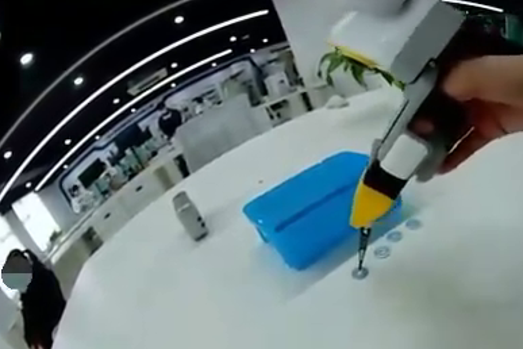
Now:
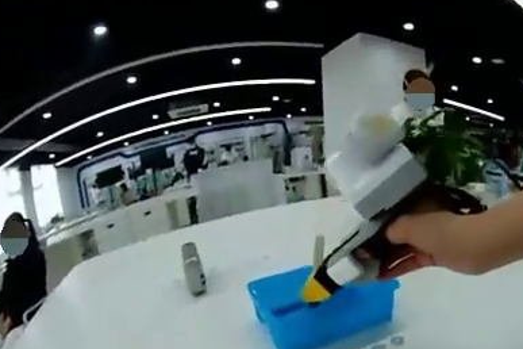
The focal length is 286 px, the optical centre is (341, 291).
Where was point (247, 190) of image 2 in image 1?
[231, 128]
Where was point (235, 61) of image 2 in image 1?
[179, 20]
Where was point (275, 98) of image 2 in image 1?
[232, 38]
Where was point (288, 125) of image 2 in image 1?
[254, 58]
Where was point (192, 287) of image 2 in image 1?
[193, 233]
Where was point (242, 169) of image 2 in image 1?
[220, 111]
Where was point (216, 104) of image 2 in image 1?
[174, 65]
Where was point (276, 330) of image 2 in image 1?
[283, 245]
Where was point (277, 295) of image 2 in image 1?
[278, 210]
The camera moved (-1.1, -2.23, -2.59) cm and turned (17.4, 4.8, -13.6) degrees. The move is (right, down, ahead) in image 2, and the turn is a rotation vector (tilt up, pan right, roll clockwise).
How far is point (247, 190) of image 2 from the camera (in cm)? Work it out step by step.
In image 1: (231, 128)
Lens distortion: too large to triangulate
Depth ≈ 161.5 cm
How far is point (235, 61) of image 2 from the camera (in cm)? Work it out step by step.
In image 1: (179, 20)
Lens distortion: too large to triangulate
Depth ≈ 279.5 cm
